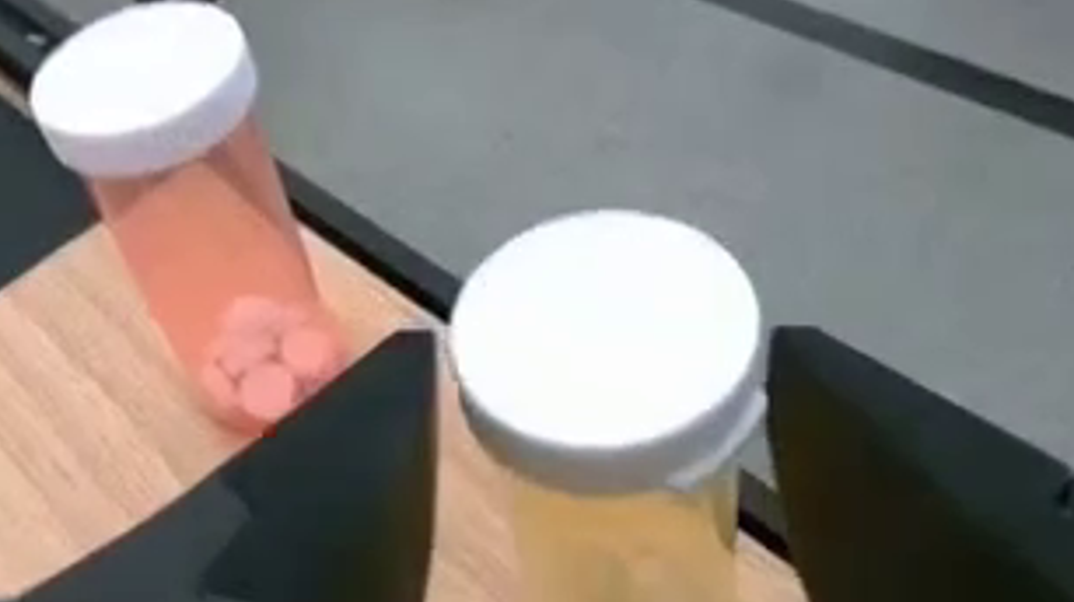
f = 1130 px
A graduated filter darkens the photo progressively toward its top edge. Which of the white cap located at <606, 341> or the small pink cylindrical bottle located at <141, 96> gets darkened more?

The small pink cylindrical bottle.

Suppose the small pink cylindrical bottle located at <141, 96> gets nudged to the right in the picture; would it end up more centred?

Yes.

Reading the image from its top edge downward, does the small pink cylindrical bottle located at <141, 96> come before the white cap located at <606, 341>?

Yes.

